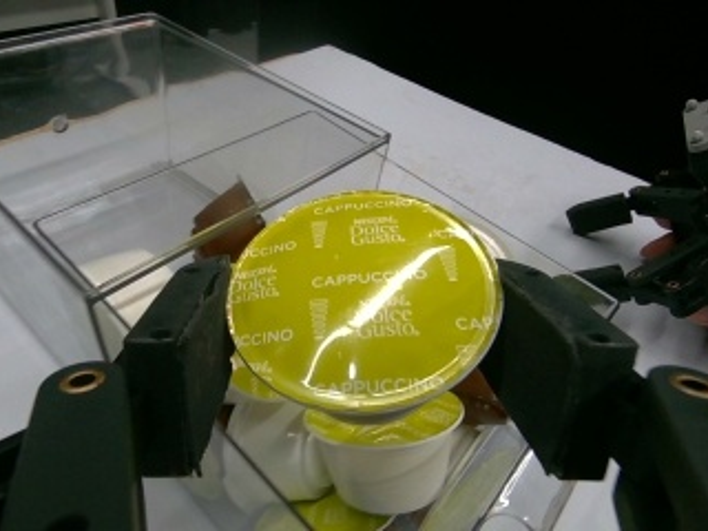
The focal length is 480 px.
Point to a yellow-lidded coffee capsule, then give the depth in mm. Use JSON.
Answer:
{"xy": [366, 297], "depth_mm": 91}

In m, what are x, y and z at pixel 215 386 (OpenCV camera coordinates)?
(-0.025, 0.022, 0.086)

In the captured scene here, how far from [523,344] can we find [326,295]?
3.6 cm

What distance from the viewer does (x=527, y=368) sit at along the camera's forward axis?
86 millimetres

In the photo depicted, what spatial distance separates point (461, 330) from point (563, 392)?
0.060 feet

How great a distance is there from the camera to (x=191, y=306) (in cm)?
7.8

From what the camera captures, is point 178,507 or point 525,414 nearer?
point 525,414

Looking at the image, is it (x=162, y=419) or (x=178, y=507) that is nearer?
(x=162, y=419)

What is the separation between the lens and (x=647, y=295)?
377 millimetres

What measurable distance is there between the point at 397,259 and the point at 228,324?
0.035 meters

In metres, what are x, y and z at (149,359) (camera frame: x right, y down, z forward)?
(-0.030, 0.014, 0.068)

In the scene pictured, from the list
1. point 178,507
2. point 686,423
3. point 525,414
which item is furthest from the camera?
point 178,507

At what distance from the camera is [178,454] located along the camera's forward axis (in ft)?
0.241

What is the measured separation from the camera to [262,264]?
0.314 ft

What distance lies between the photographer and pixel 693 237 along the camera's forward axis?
0.367m

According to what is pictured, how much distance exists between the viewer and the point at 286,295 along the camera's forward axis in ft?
0.301

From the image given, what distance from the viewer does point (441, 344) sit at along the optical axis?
0.085m
